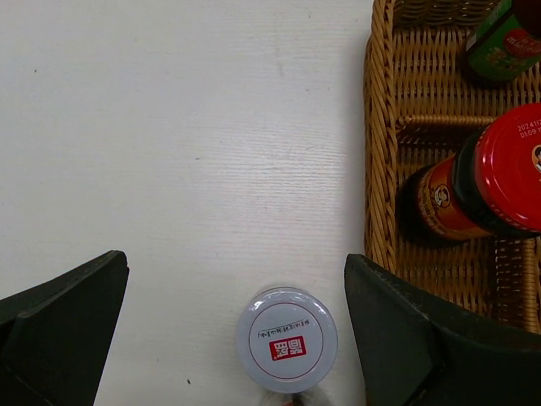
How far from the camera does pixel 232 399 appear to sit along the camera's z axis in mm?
312

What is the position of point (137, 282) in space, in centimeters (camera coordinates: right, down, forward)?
(-11.5, 6.8, 32.9)

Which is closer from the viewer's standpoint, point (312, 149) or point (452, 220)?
point (452, 220)

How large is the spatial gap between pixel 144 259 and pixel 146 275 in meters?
0.014

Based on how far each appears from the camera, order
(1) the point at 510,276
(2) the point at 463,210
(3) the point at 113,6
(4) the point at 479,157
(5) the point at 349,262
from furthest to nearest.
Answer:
1. (3) the point at 113,6
2. (1) the point at 510,276
3. (2) the point at 463,210
4. (4) the point at 479,157
5. (5) the point at 349,262

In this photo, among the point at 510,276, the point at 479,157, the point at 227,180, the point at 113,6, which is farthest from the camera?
the point at 113,6

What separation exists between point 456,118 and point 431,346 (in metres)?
0.249

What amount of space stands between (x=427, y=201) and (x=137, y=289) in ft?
0.784

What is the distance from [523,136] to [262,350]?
0.588 feet

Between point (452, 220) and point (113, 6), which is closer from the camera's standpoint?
point (452, 220)

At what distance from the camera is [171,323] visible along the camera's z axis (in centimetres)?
32.3

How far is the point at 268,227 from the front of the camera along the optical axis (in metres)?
0.337

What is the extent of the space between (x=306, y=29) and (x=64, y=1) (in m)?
0.238

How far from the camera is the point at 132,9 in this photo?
375 mm

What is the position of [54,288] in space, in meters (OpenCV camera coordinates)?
(-0.058, 0.023, 0.100)

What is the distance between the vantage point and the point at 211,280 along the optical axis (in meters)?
0.329

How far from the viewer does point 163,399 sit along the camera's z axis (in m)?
0.312

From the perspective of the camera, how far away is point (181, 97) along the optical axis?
0.358m

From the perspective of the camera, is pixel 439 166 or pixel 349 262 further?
pixel 439 166

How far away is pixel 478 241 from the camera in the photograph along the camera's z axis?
32.7cm

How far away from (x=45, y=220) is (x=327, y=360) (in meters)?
0.271

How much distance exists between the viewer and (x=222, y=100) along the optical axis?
1.173ft

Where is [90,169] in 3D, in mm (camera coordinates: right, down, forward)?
(-163, -30, 347)
